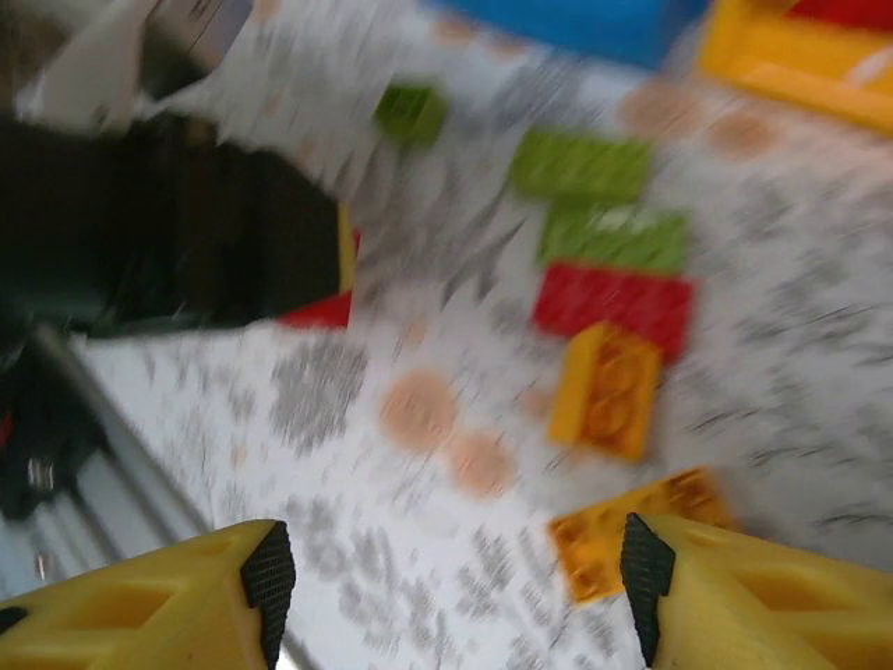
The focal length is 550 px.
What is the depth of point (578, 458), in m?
0.232
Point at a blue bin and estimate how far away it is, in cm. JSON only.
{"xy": [628, 31], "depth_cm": 24.3}
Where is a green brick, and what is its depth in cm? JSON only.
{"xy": [628, 236], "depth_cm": 24.8}
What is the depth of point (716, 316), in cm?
23.4
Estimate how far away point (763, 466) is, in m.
0.209
